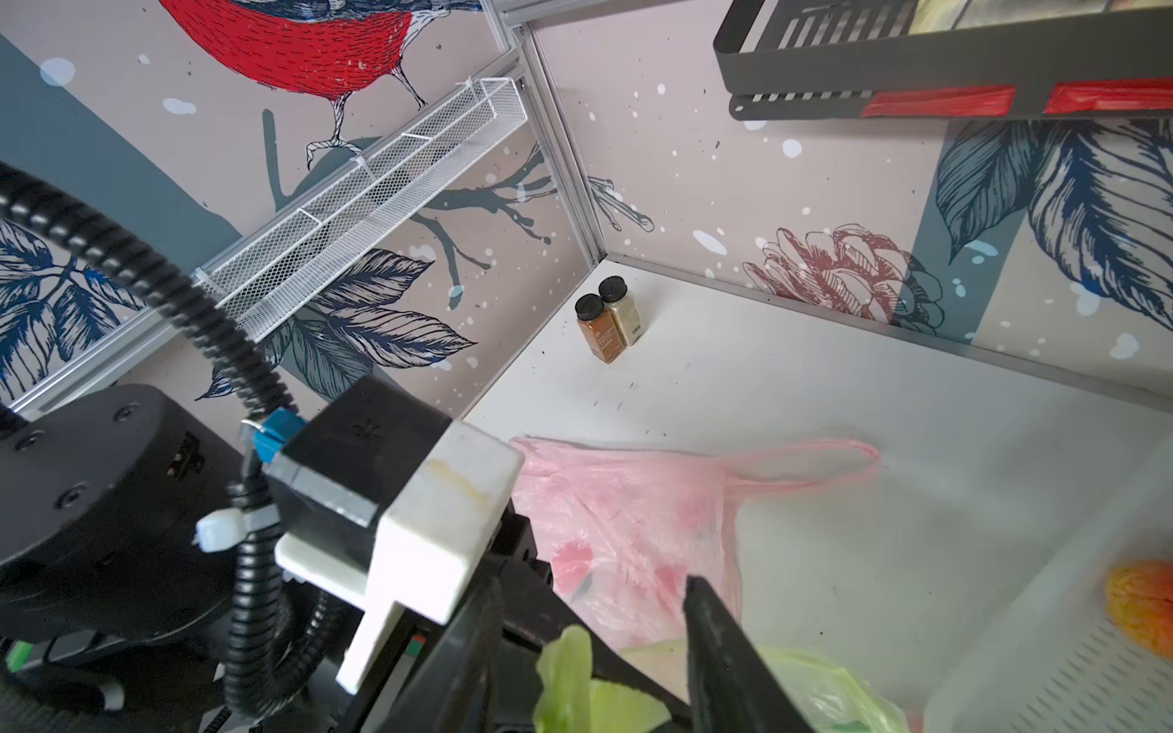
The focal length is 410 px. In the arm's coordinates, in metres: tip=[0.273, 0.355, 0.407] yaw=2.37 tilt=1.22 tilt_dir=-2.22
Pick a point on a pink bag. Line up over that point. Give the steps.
Pink bag: pixel (635, 507)
Where the gripper would land: (723, 723)
Offset right in the image ≈ -0.067 m
Offset up in the image ≈ 0.197 m
Image right, in the arm's axes = (cos(yaw), sin(yaw)) = (cos(2.37), sin(2.37)) = (-0.717, 0.697)
Image up, in the arm's axes = (-sin(yaw), cos(yaw)) = (-0.697, -0.717)
Move = offset right · image right + offset up · image up = -0.067 · (-0.717, 0.697) + 0.197 · (-0.697, -0.717) = (-0.089, -0.188) m
Target = tip + move = (0.273, 0.355) + (-0.089, -0.188) = (0.184, 0.167) m
Length of the move = √((-0.089)² + (-0.188)²) = 0.208 m
Lined up before moving (within 0.02 m)? 0.208 ≥ 0.02, so no
